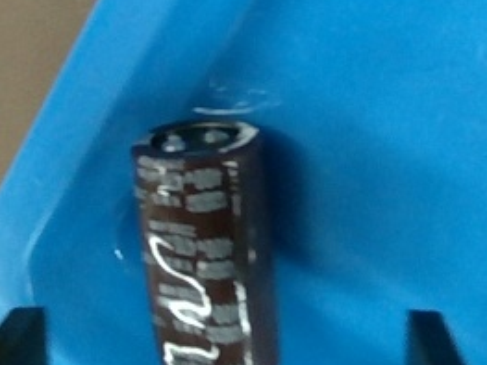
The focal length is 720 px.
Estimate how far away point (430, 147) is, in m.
0.16
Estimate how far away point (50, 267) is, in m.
0.17
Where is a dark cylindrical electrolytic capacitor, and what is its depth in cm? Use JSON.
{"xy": [200, 182], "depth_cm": 14.9}
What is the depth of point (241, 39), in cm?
16.4
